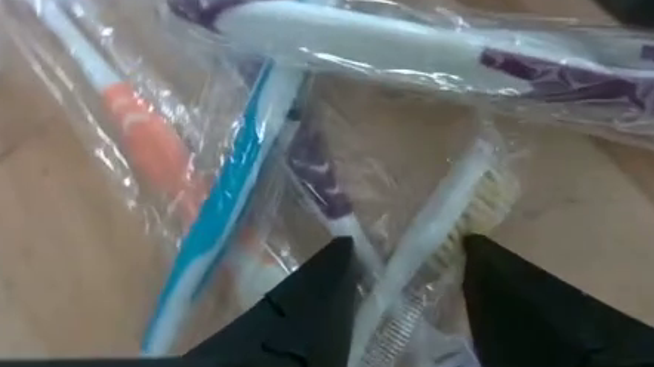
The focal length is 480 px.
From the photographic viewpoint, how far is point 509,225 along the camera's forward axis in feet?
0.349

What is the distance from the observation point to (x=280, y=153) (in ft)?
0.370

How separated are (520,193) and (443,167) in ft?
0.060

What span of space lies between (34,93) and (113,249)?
0.145 feet

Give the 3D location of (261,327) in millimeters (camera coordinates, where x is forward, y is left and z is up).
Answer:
(67, 9, -20)

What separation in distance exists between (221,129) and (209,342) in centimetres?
6.1

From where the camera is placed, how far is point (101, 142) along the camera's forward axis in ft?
0.400

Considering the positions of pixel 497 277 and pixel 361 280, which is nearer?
pixel 497 277

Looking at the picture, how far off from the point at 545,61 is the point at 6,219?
131 millimetres

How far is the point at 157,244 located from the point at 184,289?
0.049ft

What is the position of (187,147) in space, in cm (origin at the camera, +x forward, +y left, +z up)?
(11.7, 3.3, 0.9)

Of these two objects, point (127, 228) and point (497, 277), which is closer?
point (497, 277)

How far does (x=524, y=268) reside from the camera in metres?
0.082

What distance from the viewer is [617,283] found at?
0.101 metres

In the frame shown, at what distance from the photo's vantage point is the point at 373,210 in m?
0.110

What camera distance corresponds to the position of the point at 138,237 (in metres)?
0.121

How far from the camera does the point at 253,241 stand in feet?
0.374

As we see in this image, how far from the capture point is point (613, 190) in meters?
0.103

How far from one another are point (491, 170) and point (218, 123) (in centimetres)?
6.4

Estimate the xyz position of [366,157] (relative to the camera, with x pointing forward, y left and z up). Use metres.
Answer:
(0.111, -0.009, 0.006)
